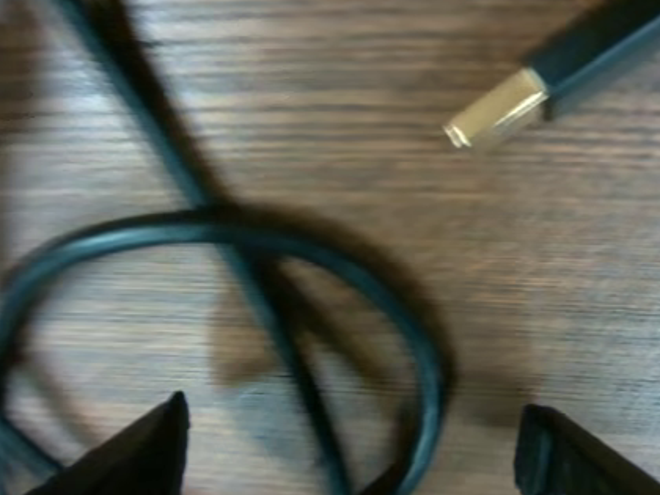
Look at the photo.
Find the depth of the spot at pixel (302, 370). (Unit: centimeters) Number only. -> 10.2
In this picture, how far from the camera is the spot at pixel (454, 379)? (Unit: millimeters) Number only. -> 99
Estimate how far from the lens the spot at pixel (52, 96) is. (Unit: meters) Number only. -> 0.091
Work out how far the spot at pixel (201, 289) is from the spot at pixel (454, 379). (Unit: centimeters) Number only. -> 5.2
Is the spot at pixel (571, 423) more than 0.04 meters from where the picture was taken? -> Yes.
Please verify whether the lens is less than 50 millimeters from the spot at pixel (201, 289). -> No.
